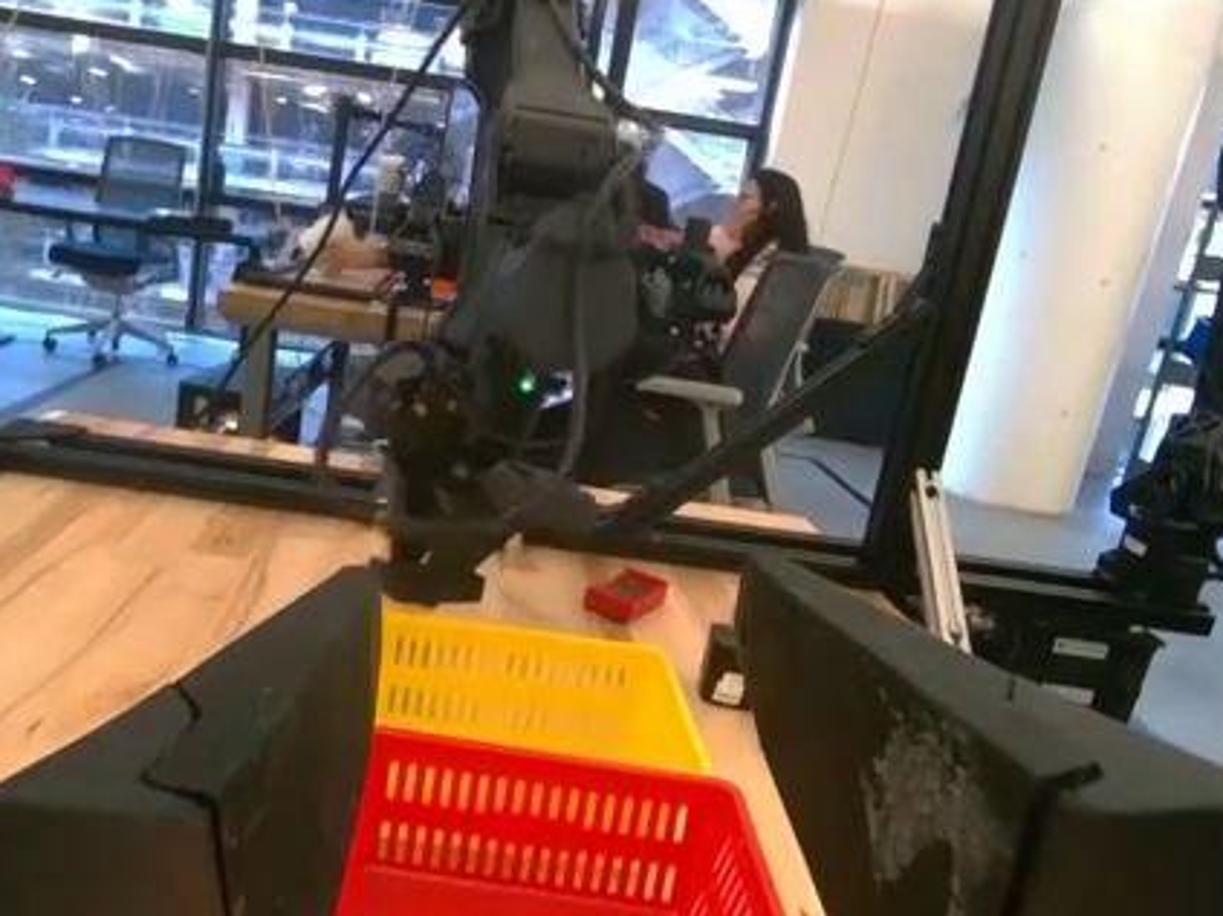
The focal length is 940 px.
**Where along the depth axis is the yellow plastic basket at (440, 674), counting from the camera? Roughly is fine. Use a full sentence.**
The depth of the yellow plastic basket at (440, 674) is 467mm.

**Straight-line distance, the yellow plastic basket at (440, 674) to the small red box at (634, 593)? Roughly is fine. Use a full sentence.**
The direct distance between the yellow plastic basket at (440, 674) and the small red box at (634, 593) works out to 228mm.

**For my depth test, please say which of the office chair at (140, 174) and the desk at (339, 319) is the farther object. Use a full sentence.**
Of the office chair at (140, 174) and the desk at (339, 319), the more remote from the camera is the office chair.

